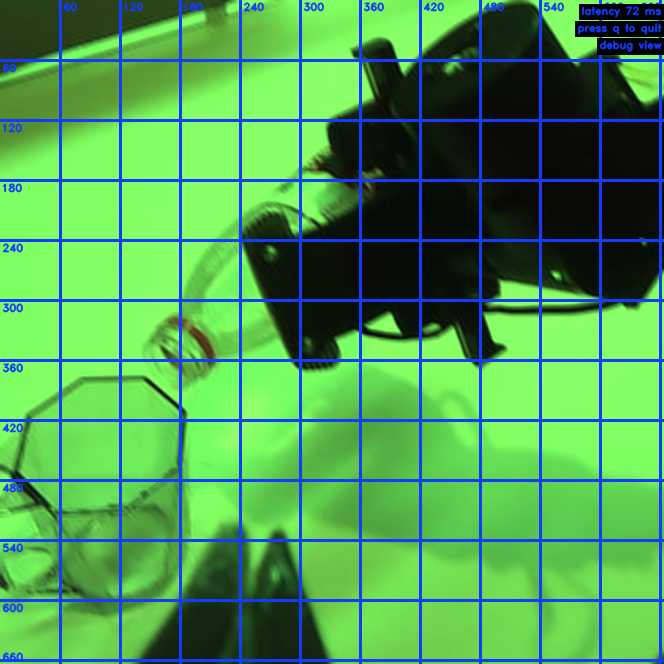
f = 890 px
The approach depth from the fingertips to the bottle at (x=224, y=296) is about 283 mm.
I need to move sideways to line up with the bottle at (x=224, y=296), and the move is 49 mm to the left.
